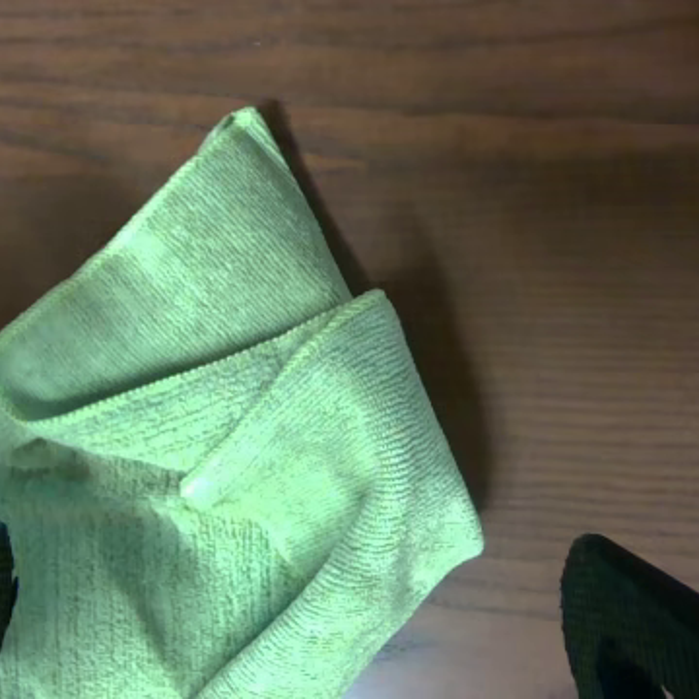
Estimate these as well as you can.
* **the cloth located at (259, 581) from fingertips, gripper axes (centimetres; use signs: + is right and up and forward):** (-1.0, -9.8, 9.7)
